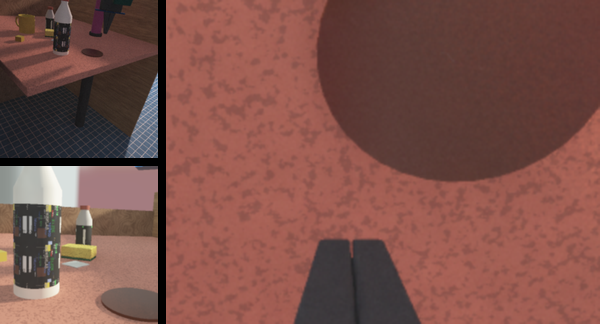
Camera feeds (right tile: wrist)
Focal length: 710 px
Query: How far would I have to move to get from the coaster located at <469, 41> to the spot at <445, 10> in a straight line? Tell me briefly.
Result: The distance is about 1.4 centimeters.
Query: Calculate the distance from the spot at <242, 301> to the spot at <207, 86>. Tell me briefly.
Result: About 10.1 centimeters.
Query: Please tell me the depth of the spot at <445, 10> as seen from the camera. Tell me briefly.
Result: Looks like 23.6 centimeters.
Query: Tell me which of the spot at <242, 301> and the spot at <207, 86> is more distant from the lens. Tell me briefly.
Result: The spot at <242, 301> lies farther out.
Query: please estimate depth for the spot at <430, 141>
Tell me briefly.
Result: Approximately 26.3 centimeters.
Query: Camera-to-coaster located at <469, 41> range? Tell me briefly.
Result: Maybe 24.2 centimeters.
